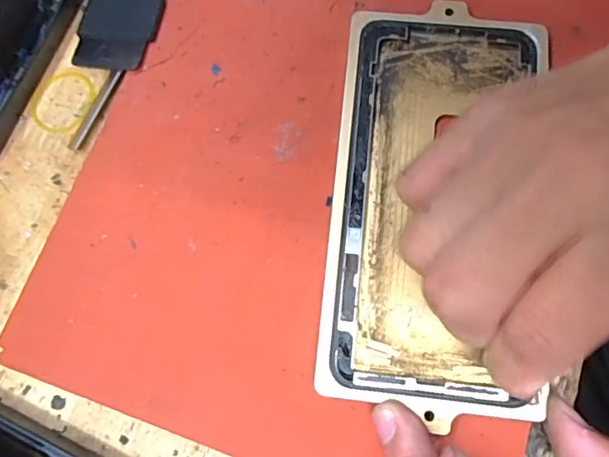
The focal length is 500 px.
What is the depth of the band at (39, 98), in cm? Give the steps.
Edge pixels: (78, 71), (44, 130)
Real span ≈ 3.1 cm
Span in the image = √((78 - 44)² + (130 - 71)²) = 68 px
Depth = focal length · real span / span in the image = 500 · 3.1 / 68 = 22.8 cm
